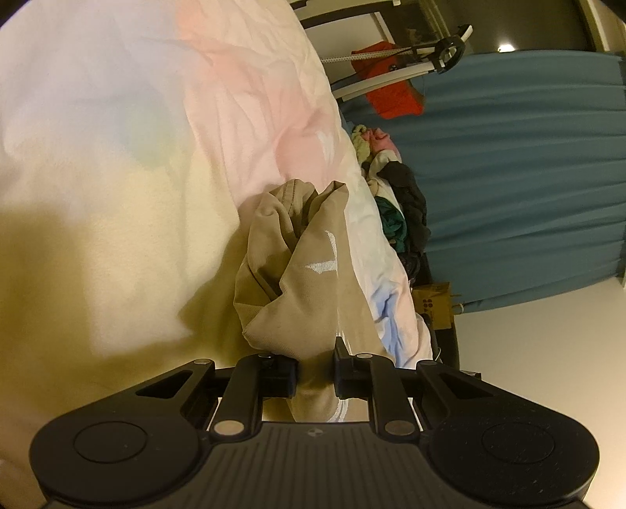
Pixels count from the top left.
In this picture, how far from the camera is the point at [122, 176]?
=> 12.1 cm.
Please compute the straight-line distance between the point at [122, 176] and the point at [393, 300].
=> 55.3 cm.
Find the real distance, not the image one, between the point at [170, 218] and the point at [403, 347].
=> 61.2 cm.
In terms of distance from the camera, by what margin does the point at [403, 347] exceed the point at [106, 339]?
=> 54.5 cm.
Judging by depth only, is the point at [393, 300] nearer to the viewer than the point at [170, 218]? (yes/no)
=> No.
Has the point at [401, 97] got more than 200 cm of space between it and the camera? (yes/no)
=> No.
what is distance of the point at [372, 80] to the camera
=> 86.8 cm.
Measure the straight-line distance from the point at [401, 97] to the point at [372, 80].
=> 20.1 cm.
